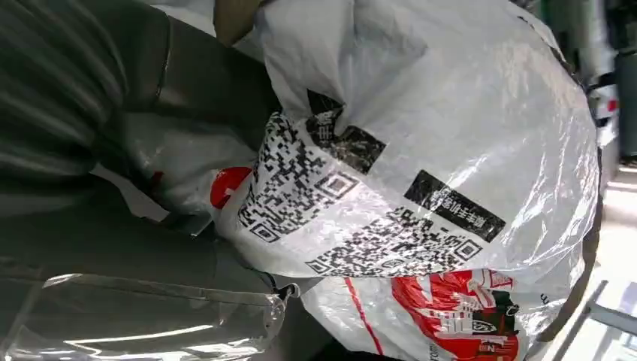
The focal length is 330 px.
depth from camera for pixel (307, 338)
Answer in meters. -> 0.360 meters.
